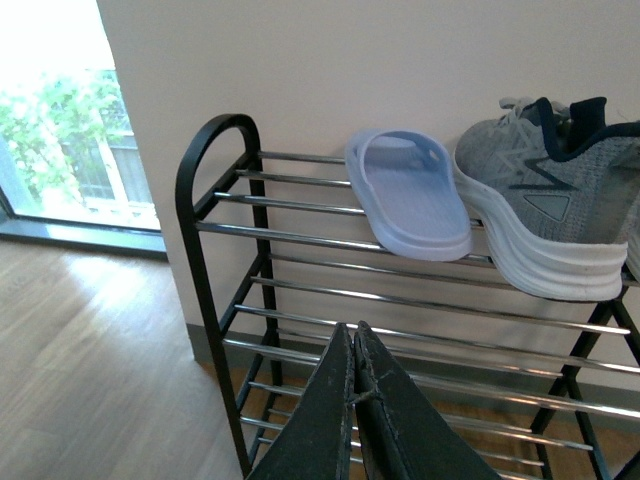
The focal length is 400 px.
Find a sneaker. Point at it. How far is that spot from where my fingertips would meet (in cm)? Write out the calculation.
Where the fingertips would meet: at (351, 334), depth: about 10.0 cm
Sneaker: at (547, 175), depth: about 26.6 cm
Forward = object depth - fingertip depth = 26.6 - 10.0 = 16.6 cm
Right of the fingertips: about 14.5 cm
Down from the fingertips: about -6.9 cm
Total distance = sqrt(forward^2 + right^2 + down^2) = sqrt(16.6^2 + 14.5^2 + (-6.9)^2) = 23.1 cm
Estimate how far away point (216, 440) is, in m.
0.740
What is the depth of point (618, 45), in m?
0.399
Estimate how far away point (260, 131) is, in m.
0.521
